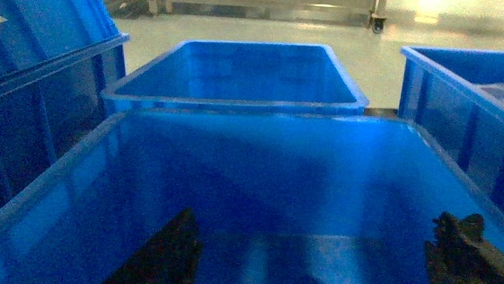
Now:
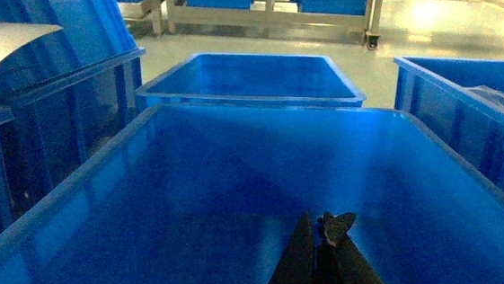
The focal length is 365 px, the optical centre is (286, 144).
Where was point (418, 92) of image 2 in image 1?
[427, 88]
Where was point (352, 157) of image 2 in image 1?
[351, 173]
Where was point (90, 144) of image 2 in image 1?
[62, 142]
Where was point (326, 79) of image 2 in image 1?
[326, 72]
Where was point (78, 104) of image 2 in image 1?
[45, 102]
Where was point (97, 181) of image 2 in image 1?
[20, 229]
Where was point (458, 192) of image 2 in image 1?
hidden
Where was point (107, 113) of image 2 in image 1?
[84, 106]
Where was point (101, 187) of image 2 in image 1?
[28, 235]
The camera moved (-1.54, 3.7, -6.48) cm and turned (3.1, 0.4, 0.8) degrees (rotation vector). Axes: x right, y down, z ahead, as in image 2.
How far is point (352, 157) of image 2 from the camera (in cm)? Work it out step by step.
In image 1: (351, 173)
Lens distortion: small
Without the rotation = (351, 173) rotated by (-3.1, -0.4, -0.8) degrees = (349, 192)
Disparity in y = 192 - 157 = 35 px
Pixels from centre = 192 - 144 = 48 px
Depth = (focal length * move down - pixels from centre * move ahead) / disparity = (365 * 3.7 - 48 * (-6.48)) / 35 = (1350.5 - (-311.04)) / 35 = 1661.54 / 35 = 47.5 cm
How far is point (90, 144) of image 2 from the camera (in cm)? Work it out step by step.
In image 1: (62, 142)
Lens distortion: small
Without the rotation = (62, 142) rotated by (-3.1, -0.4, -0.8) degrees = (58, 165)
Disparity in x = 58 - 90 = -32 px
Pixels from centre = 58 - 286 = -228 px
Depth = (focal length * move right - pixels from centre * move ahead) / disparity = (365 * (-1.54) - (-228) * (-6.48)) / (-32) = (-562.1 - 1477.44) / (-32) = -2039.54 / (-32) = 63.7 cm
